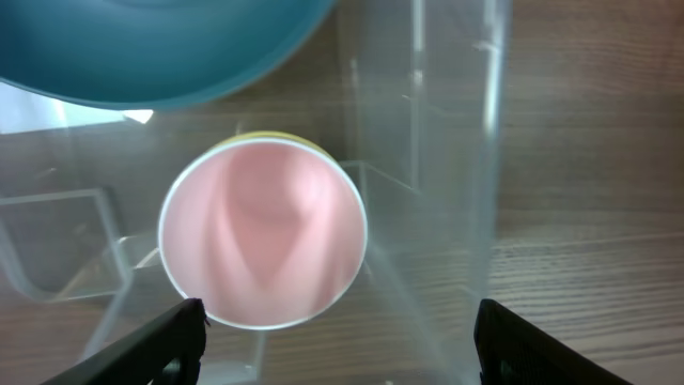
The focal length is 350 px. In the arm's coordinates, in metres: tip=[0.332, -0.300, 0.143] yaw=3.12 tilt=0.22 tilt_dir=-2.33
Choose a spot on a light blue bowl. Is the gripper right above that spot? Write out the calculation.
Light blue bowl: pixel (103, 54)
Going straight down, the gripper lands at: (307, 180)
Gap right in the picture ≈ -0.103 m
Gap up in the picture ≈ 0.075 m
Picture right, in the arm's axes = (cos(yaw), sin(yaw)) = (cos(3.12), sin(3.12)) = (-1.000, 0.022)
Picture up, in the arm's axes = (-sin(yaw), cos(yaw)) = (-0.022, -1.000)
Move = gap right × picture right + gap up × picture up = -0.103 × (-1.000, 0.022) + 0.075 × (-0.022, -1.000) = (0.101, -0.077) m
New position = tip + move = (0.332, -0.300) + (0.101, -0.077) = (0.433, -0.377) m
Length of the move = √(0.101² + (-0.077)²) = 0.127 m
Lined up (within 0.02 m)? 0.127 ≥ 0.02, so no
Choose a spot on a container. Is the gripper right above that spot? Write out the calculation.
Container: pixel (383, 91)
Going straight down, the gripper lands at: (307, 180)
Gap right in the picture ≈ 0.050 m
Gap up in the picture ≈ 0.058 m
Picture right, in the arm's axes = (cos(yaw), sin(yaw)) = (cos(3.12), sin(3.12)) = (-1.000, 0.022)
Picture up, in the arm's axes = (-sin(yaw), cos(yaw)) = (-0.022, -1.000)
Move = gap right × picture right + gap up × picture up = 0.050 × (-1.000, 0.022) + 0.058 × (-0.022, -1.000) = (-0.051, -0.057) m
New position = tip + move = (0.332, -0.300) + (-0.051, -0.057) = (0.281, -0.357) m
Length of the move = √((-0.051)² + (-0.057)²) = 0.076 m
Lined up (within 0.02 m)? 0.076 ≥ 0.02, so no
